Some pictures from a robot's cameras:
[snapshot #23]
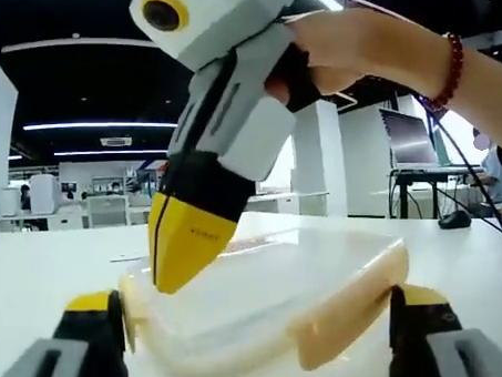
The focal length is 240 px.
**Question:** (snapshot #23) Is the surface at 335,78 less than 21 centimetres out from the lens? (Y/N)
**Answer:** Y.

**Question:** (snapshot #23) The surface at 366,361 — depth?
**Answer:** Around 11.0 centimetres.

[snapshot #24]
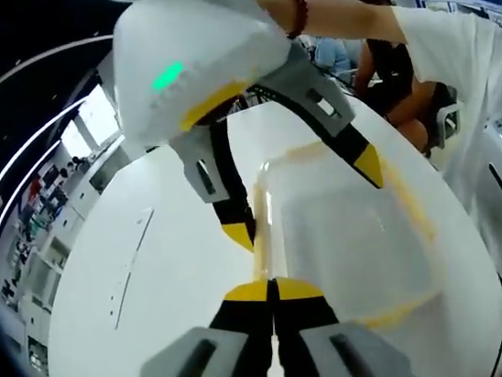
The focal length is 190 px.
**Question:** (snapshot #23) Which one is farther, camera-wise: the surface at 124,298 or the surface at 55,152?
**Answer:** The surface at 55,152.

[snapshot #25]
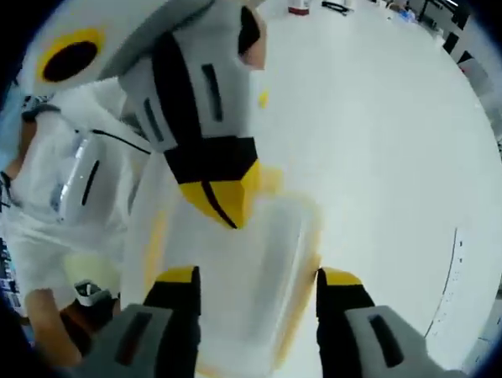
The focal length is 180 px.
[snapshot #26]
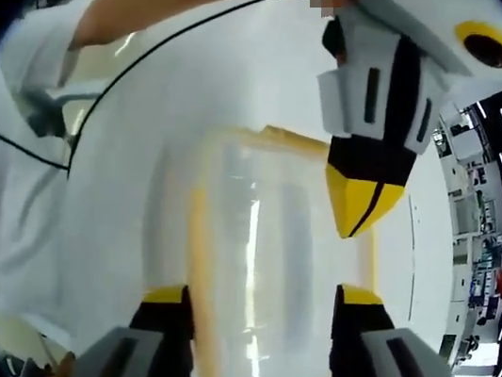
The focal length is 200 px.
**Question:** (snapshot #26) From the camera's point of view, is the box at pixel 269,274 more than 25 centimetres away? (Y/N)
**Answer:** N.

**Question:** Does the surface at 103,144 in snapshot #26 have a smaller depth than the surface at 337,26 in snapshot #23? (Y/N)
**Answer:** N.

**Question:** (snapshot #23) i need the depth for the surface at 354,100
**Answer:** Around 413.0 centimetres.

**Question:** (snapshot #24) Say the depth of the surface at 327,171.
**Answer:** Around 27.9 centimetres.

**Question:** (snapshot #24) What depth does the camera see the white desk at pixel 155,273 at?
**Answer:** Around 26.6 centimetres.

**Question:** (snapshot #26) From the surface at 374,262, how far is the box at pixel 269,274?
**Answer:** Around 17.6 centimetres.

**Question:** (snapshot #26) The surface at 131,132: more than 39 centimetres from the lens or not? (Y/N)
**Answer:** N.

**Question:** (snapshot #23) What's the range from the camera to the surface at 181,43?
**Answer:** Around 10.5 centimetres.

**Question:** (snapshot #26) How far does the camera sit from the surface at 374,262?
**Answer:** Around 23.4 centimetres.

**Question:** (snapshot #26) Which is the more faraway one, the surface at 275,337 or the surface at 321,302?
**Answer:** The surface at 321,302.

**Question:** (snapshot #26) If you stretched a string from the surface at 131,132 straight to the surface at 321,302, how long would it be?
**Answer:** Around 26.4 centimetres.

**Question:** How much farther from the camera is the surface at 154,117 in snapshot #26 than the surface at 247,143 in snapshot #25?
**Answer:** 9.0 centimetres.

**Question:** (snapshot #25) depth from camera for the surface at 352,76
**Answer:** Around 23.6 centimetres.

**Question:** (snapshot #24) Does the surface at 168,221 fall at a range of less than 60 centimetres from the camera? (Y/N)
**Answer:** Y.

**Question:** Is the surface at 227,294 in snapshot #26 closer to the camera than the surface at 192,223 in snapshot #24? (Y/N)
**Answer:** Y.

